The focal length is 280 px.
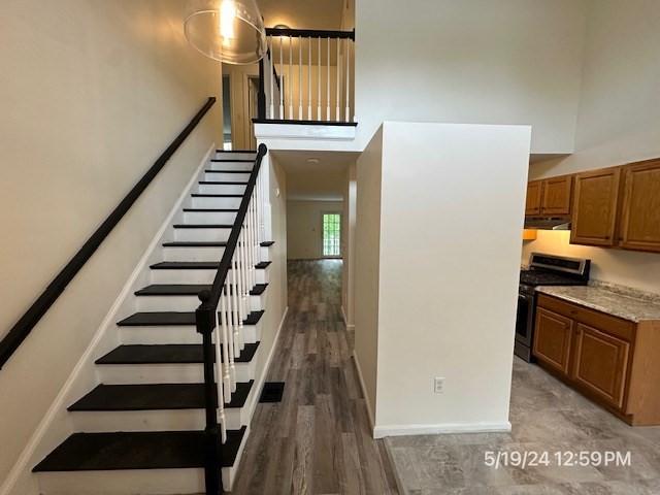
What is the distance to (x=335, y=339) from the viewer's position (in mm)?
3785

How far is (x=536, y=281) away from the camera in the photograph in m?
3.22

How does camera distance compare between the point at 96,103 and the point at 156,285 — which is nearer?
the point at 96,103

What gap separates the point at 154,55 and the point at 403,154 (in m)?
2.55

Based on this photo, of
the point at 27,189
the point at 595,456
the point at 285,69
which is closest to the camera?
the point at 27,189

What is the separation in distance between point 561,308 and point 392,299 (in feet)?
6.52

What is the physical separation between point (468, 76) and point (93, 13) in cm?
344

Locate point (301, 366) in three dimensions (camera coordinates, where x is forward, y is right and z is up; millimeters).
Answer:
(3074, -307, -1291)

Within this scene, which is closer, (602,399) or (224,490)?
(224,490)

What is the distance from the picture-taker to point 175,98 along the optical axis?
3086 millimetres

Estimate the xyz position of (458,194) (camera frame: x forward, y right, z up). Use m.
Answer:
(1.92, 0.87, 0.36)

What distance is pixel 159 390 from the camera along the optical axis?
1907 mm

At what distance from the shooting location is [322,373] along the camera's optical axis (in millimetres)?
2932

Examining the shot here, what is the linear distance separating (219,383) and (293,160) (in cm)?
282

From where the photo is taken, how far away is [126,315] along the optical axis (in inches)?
87.4

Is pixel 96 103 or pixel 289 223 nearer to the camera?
pixel 96 103

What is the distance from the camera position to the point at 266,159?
9.97 ft

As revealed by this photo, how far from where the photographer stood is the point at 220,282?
1568 mm

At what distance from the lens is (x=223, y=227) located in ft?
9.93

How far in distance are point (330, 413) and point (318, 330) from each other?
178cm

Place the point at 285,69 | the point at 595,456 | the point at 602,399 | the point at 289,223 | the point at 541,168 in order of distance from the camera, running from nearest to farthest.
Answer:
the point at 595,456 → the point at 602,399 → the point at 541,168 → the point at 285,69 → the point at 289,223

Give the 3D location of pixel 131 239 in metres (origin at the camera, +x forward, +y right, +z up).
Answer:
(2.32, -1.62, 0.06)

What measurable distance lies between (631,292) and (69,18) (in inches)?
193
